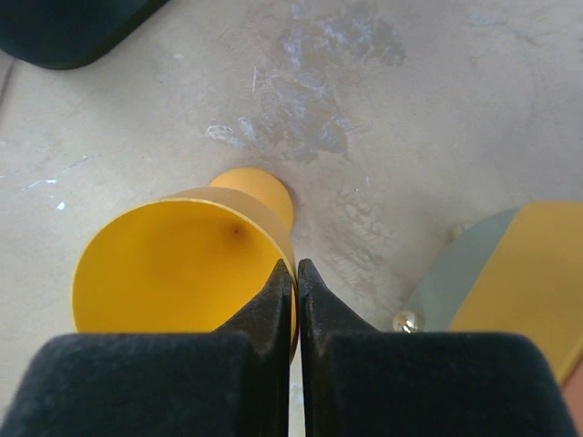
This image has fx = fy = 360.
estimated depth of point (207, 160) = 298 millimeters
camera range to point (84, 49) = 268 millimeters
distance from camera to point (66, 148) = 296 millimeters
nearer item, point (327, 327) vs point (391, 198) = point (327, 327)
